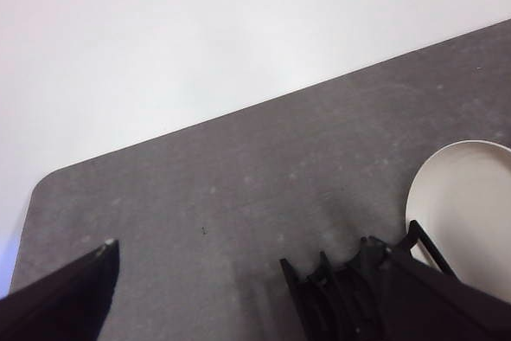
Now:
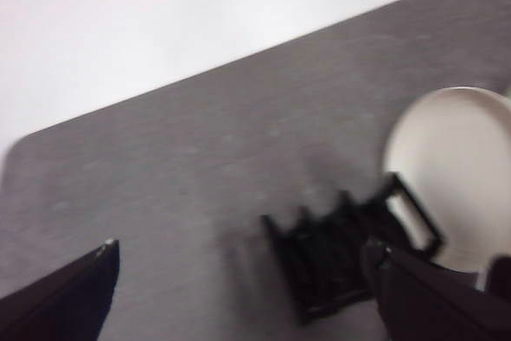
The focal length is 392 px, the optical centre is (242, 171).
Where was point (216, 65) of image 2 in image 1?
[238, 108]
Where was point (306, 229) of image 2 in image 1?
[325, 274]
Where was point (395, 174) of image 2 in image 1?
[412, 222]
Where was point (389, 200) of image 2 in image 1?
[408, 250]
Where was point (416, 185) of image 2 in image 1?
[434, 236]
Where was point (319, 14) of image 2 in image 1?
[338, 63]
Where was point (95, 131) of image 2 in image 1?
[120, 168]
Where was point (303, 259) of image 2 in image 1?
[321, 305]
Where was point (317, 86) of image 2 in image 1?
[336, 132]
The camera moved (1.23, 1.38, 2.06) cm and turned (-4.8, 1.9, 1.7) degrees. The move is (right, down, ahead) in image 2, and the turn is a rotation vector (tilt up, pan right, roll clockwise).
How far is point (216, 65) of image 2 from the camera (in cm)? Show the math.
Match in image 1: (238, 108)
Lens distortion: small
Without the rotation = (238, 108) rotated by (4.8, -1.9, -1.7) degrees = (222, 74)
Parallax in y = 74 - 65 = 9 px, too small to triangulate
Depth ≈ 82.2 cm
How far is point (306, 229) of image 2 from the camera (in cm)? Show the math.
Match in image 1: (325, 274)
Lens distortion: small
Without the rotation = (325, 274) rotated by (4.8, -1.9, -1.7) degrees = (313, 237)
Parallax in y = 237 - 229 = 8 px, too small to triangulate
Depth ≈ 53.5 cm
